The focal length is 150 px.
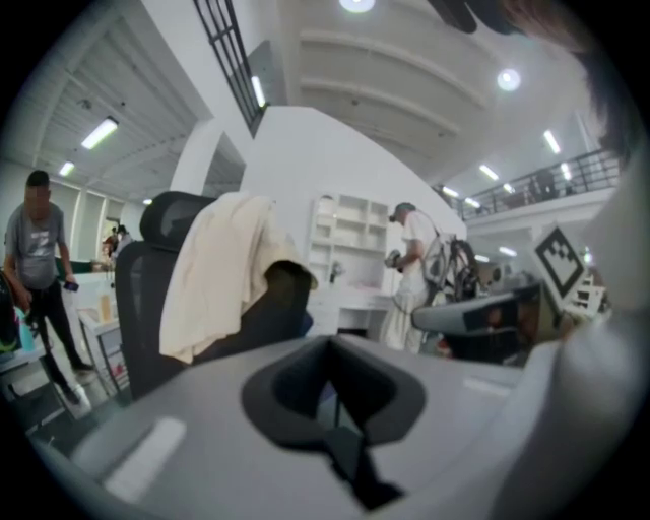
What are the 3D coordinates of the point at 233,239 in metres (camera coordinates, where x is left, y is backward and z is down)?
(0.193, -0.286, -0.042)

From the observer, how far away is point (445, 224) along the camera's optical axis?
2388 millimetres

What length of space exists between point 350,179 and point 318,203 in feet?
2.556

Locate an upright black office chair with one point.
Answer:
[139, 316]

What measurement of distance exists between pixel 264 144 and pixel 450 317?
290.8cm

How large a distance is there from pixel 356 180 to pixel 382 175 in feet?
1.549

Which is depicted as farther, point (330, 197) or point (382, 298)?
point (330, 197)

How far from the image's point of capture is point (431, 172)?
523.7 centimetres

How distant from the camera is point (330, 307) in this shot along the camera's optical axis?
4.799ft

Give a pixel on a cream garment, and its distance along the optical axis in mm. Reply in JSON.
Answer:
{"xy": [219, 279], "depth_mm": 266}

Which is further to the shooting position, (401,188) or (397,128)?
(397,128)

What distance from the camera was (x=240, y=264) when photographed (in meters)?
0.284

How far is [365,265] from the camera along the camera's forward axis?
214.8cm

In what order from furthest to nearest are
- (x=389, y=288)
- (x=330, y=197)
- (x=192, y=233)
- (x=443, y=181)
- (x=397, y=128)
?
(x=443, y=181) > (x=397, y=128) > (x=389, y=288) > (x=330, y=197) > (x=192, y=233)

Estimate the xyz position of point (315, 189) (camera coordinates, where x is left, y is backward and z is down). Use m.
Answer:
(0.160, -2.082, -1.011)

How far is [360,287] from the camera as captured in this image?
1.909 meters

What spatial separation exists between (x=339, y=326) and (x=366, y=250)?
120.1cm

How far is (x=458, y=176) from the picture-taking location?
4.495 meters

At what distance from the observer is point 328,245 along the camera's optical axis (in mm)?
2032
